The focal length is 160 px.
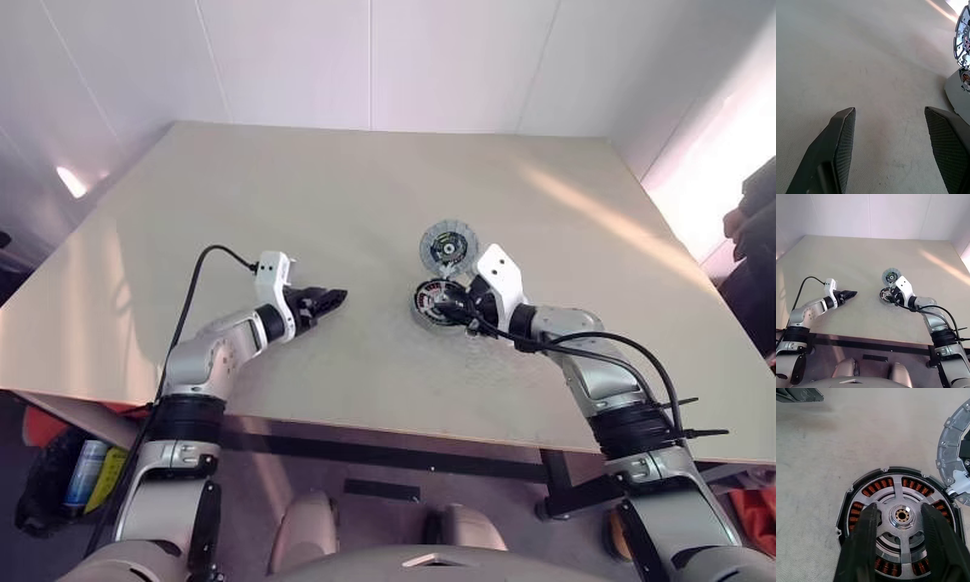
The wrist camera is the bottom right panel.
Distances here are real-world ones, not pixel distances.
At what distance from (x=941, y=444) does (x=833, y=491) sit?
0.333 feet

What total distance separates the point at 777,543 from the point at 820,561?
0.117 ft

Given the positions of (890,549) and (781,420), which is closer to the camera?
(890,549)

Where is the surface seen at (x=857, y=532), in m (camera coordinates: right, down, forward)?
(-0.007, 0.021, 0.071)

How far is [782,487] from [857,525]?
10.5 centimetres

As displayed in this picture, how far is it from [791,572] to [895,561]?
74 millimetres

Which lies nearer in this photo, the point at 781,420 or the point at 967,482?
the point at 967,482

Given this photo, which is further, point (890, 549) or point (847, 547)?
point (890, 549)

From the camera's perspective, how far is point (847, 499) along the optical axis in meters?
0.107

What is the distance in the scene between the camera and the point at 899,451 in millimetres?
186

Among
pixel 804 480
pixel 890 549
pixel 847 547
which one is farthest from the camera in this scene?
pixel 804 480

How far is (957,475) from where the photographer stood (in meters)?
0.108

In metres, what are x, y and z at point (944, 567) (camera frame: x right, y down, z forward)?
(0.028, 0.032, 0.060)

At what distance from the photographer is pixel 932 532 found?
72mm

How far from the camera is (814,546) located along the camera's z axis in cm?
12.2

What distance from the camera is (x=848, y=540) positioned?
70 millimetres

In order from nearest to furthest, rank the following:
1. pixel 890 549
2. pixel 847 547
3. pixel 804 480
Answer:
1. pixel 847 547
2. pixel 890 549
3. pixel 804 480

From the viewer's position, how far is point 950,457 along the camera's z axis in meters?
0.112

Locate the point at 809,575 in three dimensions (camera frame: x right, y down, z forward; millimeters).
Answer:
(-44, 63, 111)

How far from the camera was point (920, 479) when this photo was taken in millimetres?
107

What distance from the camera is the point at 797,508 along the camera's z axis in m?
0.138

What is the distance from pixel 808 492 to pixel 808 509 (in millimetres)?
18

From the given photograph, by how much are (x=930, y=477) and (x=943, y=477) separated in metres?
0.011
